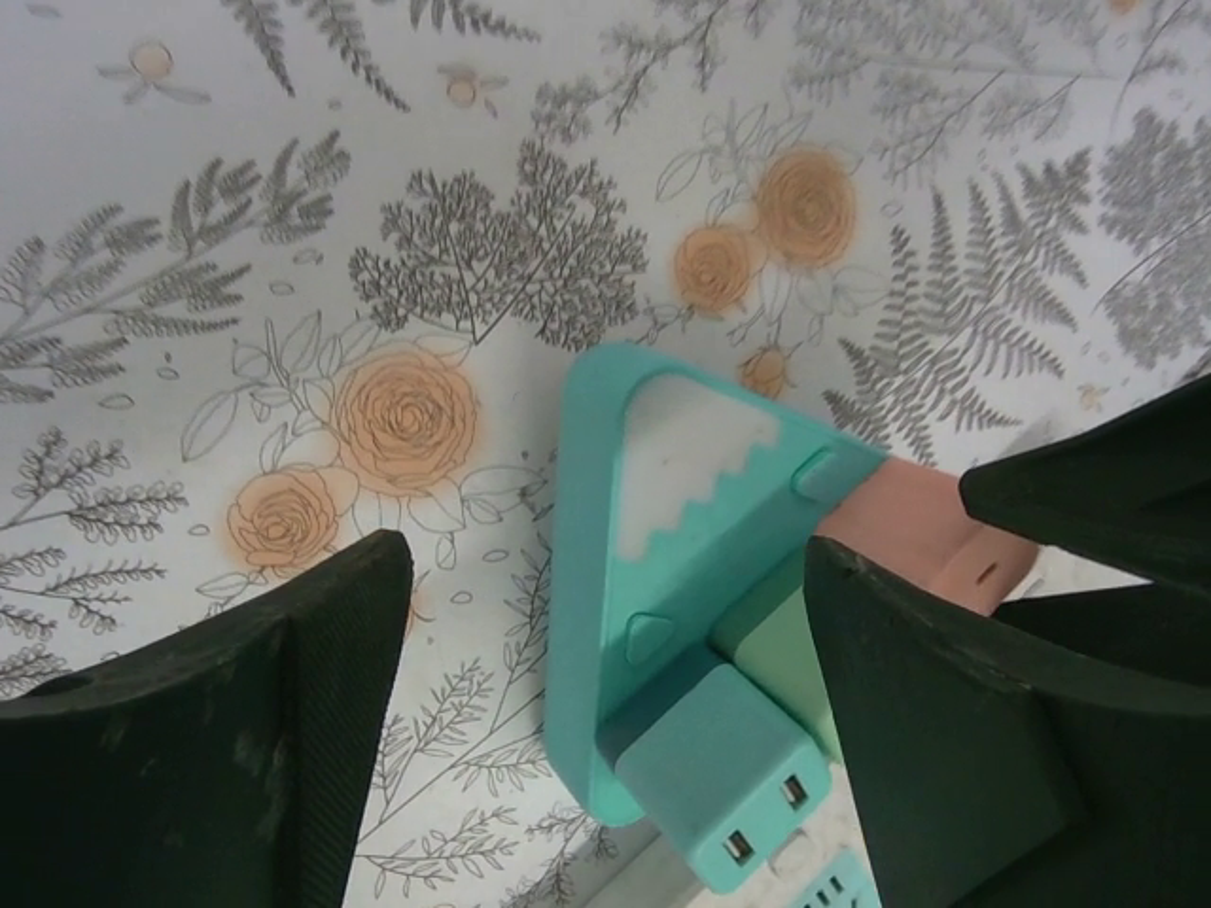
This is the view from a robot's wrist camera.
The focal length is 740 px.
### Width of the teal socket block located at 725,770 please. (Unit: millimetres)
41

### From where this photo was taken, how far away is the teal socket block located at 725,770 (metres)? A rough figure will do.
0.17

